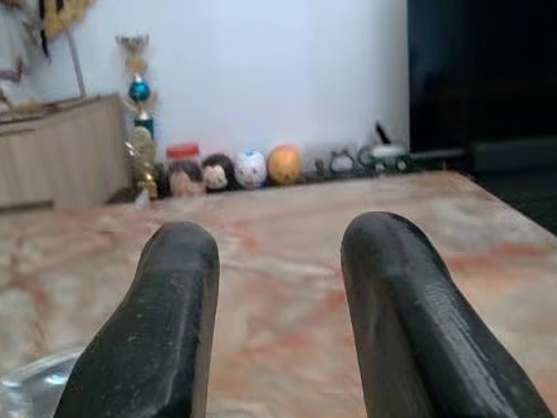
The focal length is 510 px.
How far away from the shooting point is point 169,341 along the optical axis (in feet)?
0.206

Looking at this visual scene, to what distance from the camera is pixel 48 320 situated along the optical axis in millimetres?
519

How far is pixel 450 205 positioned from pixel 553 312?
0.312 m

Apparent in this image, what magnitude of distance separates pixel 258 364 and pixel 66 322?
0.741 ft

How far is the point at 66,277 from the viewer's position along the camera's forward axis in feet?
2.054

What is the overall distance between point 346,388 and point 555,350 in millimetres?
169

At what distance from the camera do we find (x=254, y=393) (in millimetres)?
383

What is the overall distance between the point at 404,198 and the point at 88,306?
0.508 meters

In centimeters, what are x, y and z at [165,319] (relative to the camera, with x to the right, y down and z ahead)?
(-1.5, 1.5, 6.6)

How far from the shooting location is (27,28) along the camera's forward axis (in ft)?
4.359

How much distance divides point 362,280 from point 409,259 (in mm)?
11

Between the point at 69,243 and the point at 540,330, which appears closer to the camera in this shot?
the point at 540,330

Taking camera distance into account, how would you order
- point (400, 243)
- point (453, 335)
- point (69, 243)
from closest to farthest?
point (453, 335)
point (400, 243)
point (69, 243)

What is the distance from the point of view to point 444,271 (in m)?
0.085

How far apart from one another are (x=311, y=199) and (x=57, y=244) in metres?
0.413

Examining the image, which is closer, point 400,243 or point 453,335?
point 453,335

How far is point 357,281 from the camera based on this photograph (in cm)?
9.7

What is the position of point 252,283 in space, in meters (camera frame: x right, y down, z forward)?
(-0.030, 0.083, 0.560)

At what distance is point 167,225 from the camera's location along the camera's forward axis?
105mm

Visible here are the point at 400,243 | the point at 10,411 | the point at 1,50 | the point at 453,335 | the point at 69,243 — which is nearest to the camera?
the point at 453,335

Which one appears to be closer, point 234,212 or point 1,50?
point 234,212

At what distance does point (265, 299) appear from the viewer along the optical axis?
52.5 centimetres

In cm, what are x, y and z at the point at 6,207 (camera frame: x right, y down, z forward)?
(-58.0, -0.4, 103.9)
